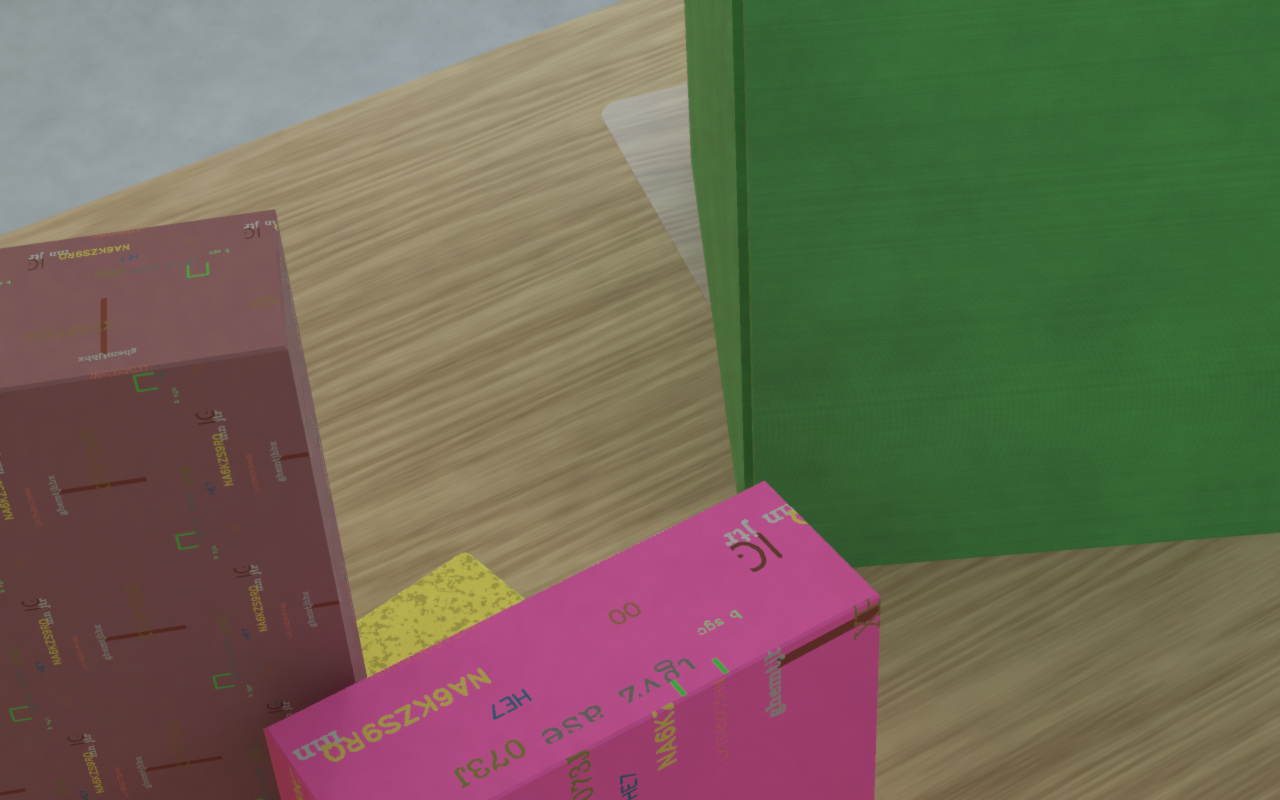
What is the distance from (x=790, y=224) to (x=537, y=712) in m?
0.246

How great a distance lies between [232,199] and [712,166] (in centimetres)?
29.0

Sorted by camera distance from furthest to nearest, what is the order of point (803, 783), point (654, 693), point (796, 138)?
point (796, 138)
point (803, 783)
point (654, 693)

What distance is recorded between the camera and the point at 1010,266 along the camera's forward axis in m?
0.809

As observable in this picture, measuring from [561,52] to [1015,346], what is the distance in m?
0.427

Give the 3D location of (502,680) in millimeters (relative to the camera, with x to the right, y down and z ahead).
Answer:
(-37, 75, 615)

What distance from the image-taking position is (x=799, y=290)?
2.658 ft

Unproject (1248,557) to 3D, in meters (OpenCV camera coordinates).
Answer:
(0.240, 0.062, 0.902)

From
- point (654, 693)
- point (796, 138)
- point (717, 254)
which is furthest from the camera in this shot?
point (717, 254)

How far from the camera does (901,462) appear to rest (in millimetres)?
871

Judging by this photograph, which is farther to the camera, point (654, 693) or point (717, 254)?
point (717, 254)

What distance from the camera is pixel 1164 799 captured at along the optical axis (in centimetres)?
81.7

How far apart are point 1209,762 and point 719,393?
0.886 ft

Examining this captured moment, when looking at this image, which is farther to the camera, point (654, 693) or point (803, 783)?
point (803, 783)

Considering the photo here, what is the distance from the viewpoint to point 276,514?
0.583 metres

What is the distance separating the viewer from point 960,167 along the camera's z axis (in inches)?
30.65

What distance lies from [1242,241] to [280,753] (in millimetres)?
399

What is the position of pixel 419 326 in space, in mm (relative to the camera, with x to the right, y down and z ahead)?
(-99, -33, 1031)

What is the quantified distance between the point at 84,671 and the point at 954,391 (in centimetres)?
36.4

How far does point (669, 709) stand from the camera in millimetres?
606

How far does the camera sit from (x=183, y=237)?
581mm

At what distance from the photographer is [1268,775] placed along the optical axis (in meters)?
0.823

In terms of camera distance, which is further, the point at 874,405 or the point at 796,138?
the point at 874,405
